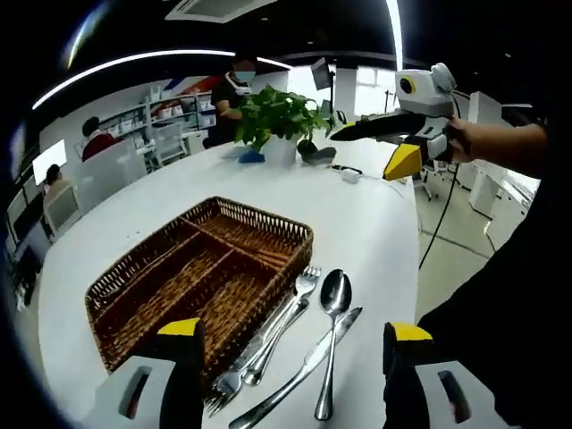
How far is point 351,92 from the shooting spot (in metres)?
3.98

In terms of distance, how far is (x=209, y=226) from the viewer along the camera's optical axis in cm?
37.0

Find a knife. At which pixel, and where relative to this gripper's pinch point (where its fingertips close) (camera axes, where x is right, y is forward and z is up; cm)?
[308, 362], offset (1.6, 5.3, -9.7)

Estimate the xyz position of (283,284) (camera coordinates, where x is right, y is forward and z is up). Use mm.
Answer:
(-17, 237, -68)

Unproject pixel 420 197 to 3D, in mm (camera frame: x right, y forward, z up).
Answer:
(1758, 2243, 489)

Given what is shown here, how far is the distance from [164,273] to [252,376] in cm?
20.3

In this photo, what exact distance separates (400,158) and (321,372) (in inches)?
9.19

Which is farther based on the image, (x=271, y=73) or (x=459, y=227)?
(x=271, y=73)

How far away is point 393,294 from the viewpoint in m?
0.25

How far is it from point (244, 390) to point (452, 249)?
2034 millimetres

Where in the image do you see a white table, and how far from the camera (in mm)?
(366,224), 396 mm

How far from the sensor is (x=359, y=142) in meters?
1.25

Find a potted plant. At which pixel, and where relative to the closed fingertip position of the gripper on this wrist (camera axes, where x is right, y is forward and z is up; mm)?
[278, 121], offset (-60, 433, 427)

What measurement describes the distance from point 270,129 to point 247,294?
22.18 inches

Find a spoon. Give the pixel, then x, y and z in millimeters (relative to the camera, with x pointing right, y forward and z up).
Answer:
[331, 308], at (45, 233, -101)

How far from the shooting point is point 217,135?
131.5cm

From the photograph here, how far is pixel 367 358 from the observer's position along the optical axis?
0.18 m

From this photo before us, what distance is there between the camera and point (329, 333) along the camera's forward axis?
20.7cm

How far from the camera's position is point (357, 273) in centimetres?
28.7

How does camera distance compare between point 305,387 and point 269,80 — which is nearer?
point 305,387

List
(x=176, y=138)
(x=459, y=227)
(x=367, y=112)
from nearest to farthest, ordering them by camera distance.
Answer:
(x=459, y=227)
(x=176, y=138)
(x=367, y=112)

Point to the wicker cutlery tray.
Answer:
(135,269)
